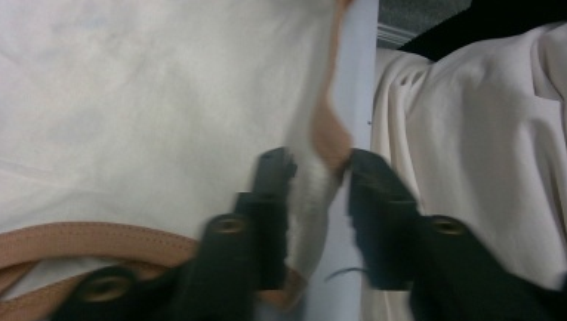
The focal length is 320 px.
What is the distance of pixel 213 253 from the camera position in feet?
0.211

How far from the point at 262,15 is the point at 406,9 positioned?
126.9 centimetres

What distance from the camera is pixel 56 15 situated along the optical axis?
0.182 m

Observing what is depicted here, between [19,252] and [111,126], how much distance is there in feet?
0.204

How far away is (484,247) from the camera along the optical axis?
2.48 inches

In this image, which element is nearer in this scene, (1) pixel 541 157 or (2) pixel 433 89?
(1) pixel 541 157

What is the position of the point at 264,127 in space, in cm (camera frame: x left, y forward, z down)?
(0.9, 15.8, -1.6)

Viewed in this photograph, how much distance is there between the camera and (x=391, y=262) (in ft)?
0.259

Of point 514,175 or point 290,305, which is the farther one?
point 514,175

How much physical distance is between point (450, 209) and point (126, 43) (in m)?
0.197

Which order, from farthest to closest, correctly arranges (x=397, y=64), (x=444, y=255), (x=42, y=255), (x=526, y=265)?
(x=397, y=64)
(x=526, y=265)
(x=42, y=255)
(x=444, y=255)

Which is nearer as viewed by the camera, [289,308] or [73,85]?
[289,308]

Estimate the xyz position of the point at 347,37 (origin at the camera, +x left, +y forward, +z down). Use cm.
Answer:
(-4.2, 21.0, -8.0)

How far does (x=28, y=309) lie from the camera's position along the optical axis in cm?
10.6

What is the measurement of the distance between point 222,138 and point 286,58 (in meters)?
0.066

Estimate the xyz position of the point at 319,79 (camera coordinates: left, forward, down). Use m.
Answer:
(-0.020, 0.181, -0.046)

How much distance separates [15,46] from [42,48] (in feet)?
0.040

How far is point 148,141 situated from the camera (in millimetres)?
147

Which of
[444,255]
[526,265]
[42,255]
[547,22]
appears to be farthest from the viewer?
[547,22]

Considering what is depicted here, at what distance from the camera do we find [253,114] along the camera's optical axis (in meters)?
0.161

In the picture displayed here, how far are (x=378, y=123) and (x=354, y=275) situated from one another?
0.126 meters

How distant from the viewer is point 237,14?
0.668 feet

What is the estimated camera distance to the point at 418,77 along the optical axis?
0.270m
